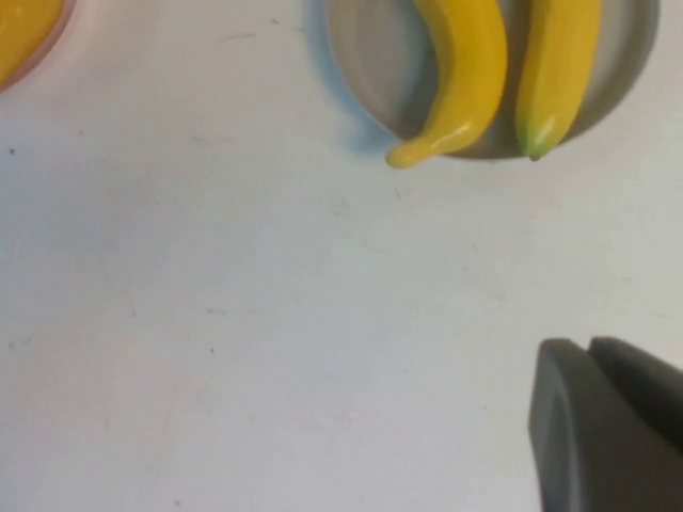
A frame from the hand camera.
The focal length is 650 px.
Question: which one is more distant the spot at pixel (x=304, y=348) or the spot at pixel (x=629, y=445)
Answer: the spot at pixel (x=304, y=348)

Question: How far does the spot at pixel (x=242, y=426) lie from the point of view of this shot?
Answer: roughly 386 mm

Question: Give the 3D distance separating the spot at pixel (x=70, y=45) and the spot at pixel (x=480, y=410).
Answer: roughly 344 mm

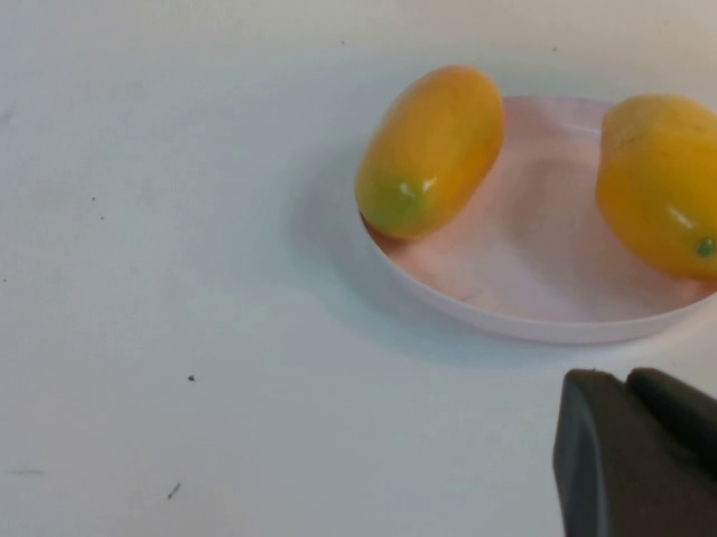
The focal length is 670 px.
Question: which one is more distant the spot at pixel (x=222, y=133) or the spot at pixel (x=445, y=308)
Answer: the spot at pixel (x=222, y=133)

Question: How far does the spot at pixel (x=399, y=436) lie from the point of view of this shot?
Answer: roughly 249 mm

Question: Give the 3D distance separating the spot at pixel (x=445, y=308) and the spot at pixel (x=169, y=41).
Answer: roughly 370 mm

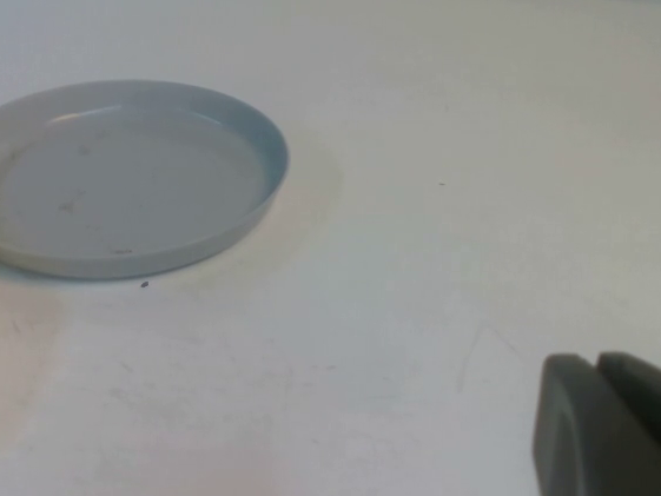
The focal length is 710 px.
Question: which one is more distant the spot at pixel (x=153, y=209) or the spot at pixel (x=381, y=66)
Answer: the spot at pixel (x=381, y=66)

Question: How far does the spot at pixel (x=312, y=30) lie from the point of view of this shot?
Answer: roughly 640 mm

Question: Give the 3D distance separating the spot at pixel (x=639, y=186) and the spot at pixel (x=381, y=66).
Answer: roughly 227 mm

